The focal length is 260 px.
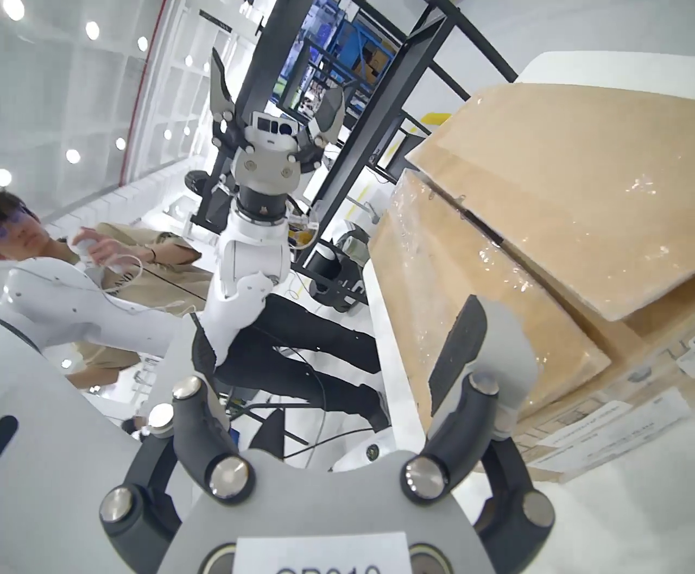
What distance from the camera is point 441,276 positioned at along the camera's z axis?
0.725 ft

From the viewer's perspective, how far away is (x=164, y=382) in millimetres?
86

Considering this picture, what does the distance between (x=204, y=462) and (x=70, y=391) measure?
1.378 feet

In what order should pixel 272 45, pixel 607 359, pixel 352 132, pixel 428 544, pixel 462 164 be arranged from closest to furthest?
pixel 428 544 → pixel 607 359 → pixel 462 164 → pixel 272 45 → pixel 352 132

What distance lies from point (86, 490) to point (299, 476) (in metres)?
0.390

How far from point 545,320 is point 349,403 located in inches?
42.19

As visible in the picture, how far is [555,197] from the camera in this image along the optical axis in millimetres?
154

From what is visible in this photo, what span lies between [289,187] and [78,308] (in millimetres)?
413

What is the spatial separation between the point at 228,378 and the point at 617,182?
99.1cm

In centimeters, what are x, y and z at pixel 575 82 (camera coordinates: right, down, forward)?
(36.7, -32.3, 36.7)

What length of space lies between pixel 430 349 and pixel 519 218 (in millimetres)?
111

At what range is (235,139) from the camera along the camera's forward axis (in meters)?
0.260

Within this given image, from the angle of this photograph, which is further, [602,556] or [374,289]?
[374,289]

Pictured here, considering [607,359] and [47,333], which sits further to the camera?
[47,333]

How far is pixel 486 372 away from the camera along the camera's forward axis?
0.077 m

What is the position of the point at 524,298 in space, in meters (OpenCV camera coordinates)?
(0.109, 0.005, 0.153)

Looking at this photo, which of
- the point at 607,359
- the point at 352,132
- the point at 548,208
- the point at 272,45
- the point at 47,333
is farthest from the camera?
the point at 352,132

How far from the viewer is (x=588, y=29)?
104.9 cm

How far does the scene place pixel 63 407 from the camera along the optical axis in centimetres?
30.6

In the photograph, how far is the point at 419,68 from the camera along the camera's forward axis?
611 mm

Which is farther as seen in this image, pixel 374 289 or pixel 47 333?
pixel 374 289

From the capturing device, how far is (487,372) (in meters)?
0.078

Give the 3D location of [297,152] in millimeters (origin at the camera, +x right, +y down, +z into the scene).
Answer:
(-46, -149, 284)
